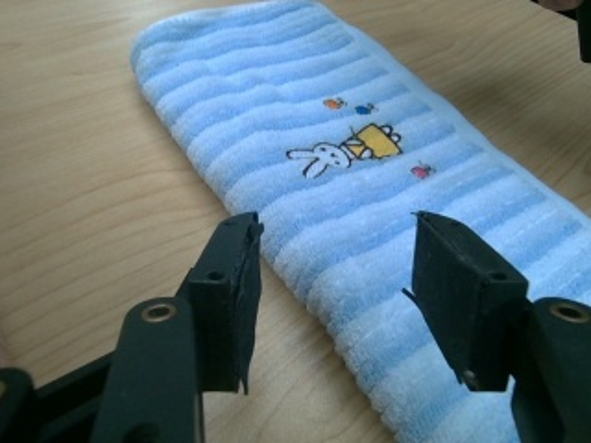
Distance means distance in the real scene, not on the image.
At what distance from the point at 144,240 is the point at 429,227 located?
0.120 meters

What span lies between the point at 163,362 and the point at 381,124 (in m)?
0.172

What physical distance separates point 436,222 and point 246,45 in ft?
0.596

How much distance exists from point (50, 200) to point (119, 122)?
0.057m

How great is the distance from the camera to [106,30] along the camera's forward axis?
0.269 meters

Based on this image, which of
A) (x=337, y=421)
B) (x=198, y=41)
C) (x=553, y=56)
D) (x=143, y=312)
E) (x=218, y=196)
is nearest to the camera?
(x=143, y=312)

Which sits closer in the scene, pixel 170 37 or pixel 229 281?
pixel 229 281

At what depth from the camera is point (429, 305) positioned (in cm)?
9.2

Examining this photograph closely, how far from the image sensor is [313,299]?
14.1 cm

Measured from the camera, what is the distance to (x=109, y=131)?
20.7cm

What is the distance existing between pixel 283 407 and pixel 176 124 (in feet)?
0.444

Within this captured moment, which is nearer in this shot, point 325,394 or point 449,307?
point 449,307

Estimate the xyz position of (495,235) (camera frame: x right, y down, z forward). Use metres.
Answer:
(0.083, 0.006, 0.165)

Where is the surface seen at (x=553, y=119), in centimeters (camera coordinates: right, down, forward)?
(15.5, -6.2, 24.0)

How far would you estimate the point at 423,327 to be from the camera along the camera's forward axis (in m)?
0.135

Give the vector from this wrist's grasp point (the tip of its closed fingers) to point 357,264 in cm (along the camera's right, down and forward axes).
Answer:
(1.3, 0.8, 3.3)

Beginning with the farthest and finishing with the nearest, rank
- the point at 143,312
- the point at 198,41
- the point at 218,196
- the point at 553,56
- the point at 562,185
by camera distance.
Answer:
the point at 553,56, the point at 198,41, the point at 562,185, the point at 218,196, the point at 143,312

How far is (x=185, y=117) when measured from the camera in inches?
7.54

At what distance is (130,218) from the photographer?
0.174m

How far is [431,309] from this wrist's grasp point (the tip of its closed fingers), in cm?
3.3

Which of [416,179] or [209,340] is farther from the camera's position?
[416,179]

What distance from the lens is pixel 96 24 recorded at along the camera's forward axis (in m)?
0.273

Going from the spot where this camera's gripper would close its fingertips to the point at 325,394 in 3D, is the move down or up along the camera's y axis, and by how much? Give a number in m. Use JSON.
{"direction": "down", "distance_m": 0.050}

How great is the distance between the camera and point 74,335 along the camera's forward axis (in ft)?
0.463

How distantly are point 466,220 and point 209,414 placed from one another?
124 mm

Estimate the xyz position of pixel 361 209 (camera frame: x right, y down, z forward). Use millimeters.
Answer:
(27, -5, 164)

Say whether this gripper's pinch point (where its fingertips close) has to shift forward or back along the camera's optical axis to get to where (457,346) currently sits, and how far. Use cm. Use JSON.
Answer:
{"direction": "back", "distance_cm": 3.5}
